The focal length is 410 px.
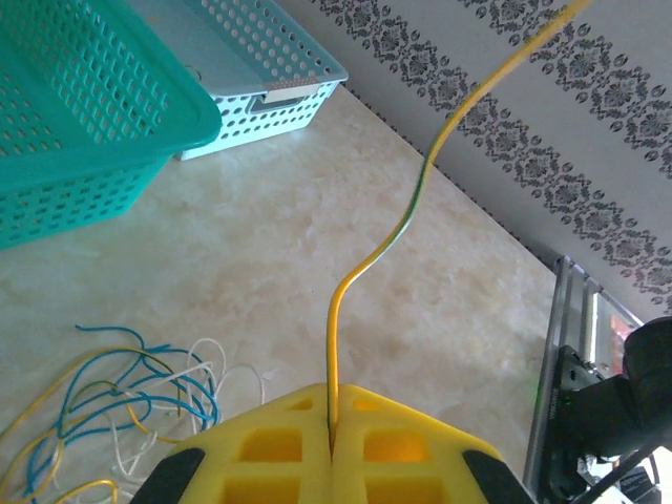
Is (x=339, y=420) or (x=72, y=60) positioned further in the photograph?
(x=72, y=60)

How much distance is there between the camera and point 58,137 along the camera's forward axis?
0.313m

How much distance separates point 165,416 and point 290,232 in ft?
0.630

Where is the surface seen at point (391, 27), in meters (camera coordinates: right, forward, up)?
(0.096, 0.632, 0.351)

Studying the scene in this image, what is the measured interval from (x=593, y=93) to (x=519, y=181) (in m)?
0.148

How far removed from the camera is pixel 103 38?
28.4 centimetres

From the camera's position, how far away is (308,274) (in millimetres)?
361

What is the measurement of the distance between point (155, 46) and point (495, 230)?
0.485m

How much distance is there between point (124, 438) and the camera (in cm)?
22.3

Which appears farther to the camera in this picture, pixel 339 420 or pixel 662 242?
pixel 662 242

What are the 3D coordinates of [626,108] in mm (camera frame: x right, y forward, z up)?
(386, 531, 191)

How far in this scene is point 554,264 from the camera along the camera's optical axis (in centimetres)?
65.8

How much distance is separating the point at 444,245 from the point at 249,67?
0.325 metres

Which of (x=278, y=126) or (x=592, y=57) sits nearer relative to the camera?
(x=278, y=126)

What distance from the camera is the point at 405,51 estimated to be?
0.637 meters

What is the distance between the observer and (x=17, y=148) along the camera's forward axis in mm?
293

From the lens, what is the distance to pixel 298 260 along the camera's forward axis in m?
0.365

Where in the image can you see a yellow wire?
[420,179]
